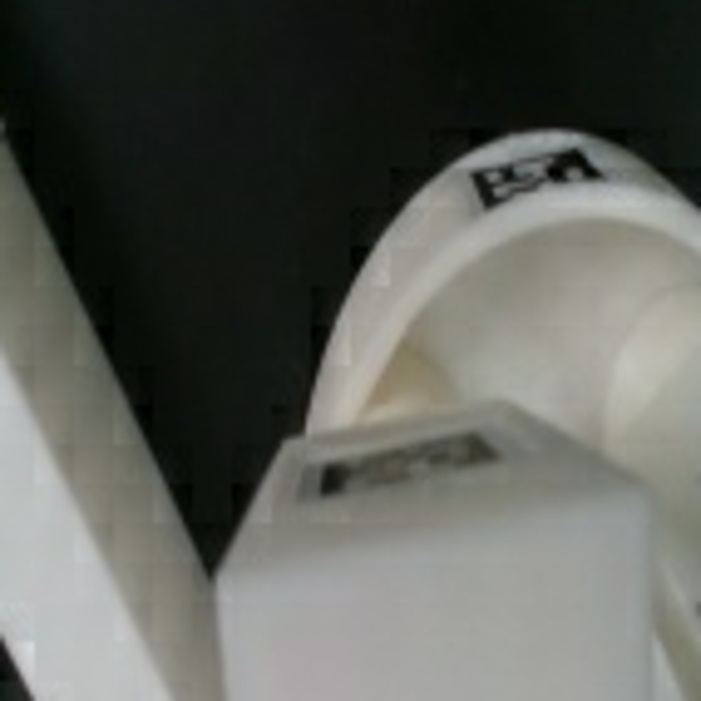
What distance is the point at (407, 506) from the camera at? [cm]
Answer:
6.3 centimeters
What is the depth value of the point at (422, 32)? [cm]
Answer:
14.6 centimeters
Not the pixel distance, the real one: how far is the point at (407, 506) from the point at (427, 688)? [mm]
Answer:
8 millimeters
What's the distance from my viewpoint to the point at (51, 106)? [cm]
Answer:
14.9 centimeters
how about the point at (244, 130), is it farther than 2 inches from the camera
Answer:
yes
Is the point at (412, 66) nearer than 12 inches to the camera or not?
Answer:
yes
